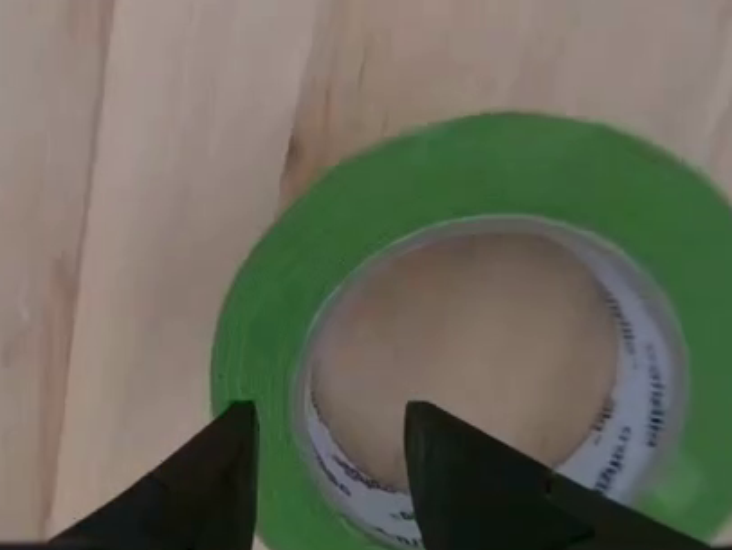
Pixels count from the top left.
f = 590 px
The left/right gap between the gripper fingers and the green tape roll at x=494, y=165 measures 3 centimeters right.
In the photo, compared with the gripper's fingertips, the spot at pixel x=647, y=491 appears lower.
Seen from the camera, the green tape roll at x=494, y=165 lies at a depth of 11 centimeters.
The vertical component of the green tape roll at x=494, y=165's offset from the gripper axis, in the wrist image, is 5 centimeters up.
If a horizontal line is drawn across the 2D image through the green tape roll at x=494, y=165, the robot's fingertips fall below it.
